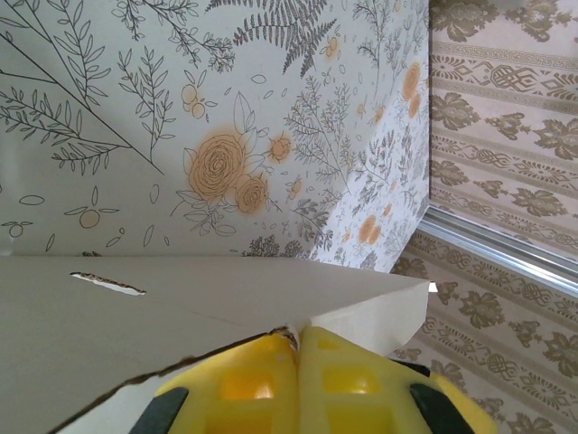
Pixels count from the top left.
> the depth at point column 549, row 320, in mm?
571 millimeters
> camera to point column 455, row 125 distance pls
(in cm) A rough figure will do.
48 centimeters
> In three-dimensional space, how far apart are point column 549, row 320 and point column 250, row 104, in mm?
620 millimeters
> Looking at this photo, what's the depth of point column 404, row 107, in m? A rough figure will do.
0.39 meters
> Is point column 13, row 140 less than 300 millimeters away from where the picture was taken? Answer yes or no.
yes
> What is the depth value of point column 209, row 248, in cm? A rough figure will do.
24 centimeters
